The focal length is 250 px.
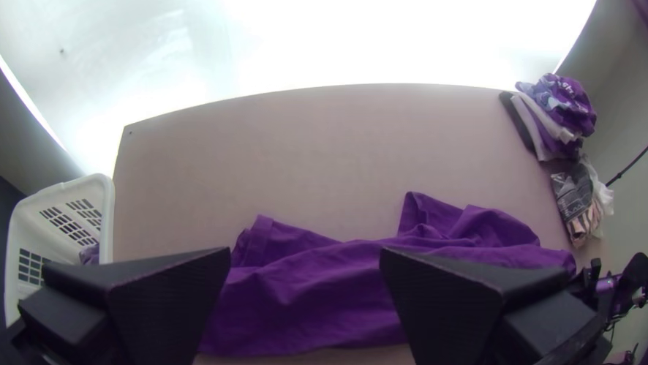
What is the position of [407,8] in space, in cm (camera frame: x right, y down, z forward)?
(19.8, -39.5, 45.2)

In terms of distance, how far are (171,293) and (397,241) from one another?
0.962 feet

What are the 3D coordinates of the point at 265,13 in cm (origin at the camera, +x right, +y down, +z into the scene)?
(-10.6, -33.3, 40.5)

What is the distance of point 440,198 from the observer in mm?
366

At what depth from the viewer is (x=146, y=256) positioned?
27.4 cm

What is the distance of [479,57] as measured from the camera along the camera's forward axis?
60.7 centimetres

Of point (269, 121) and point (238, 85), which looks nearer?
point (269, 121)

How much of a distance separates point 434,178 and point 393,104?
0.165 m

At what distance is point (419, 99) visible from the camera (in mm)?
474

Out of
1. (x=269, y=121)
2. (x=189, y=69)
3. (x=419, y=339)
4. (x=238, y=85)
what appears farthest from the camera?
(x=238, y=85)

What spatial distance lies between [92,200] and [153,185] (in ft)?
0.583

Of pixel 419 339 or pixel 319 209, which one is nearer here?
pixel 419 339

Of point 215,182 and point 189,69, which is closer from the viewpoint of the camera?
point 215,182

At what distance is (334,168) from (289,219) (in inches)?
3.98

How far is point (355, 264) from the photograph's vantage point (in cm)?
27.6

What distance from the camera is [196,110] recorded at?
15.90 inches

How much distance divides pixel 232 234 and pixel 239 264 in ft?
0.141

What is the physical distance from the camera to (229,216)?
0.318m

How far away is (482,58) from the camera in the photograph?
0.612 metres

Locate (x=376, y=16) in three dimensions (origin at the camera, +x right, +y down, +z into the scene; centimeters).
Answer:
(12.3, -36.7, 46.4)

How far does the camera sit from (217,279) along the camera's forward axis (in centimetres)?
9.0

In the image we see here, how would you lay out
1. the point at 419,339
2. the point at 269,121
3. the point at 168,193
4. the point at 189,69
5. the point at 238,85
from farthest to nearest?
the point at 238,85 > the point at 189,69 > the point at 269,121 > the point at 168,193 > the point at 419,339

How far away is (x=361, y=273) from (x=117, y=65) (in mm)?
605
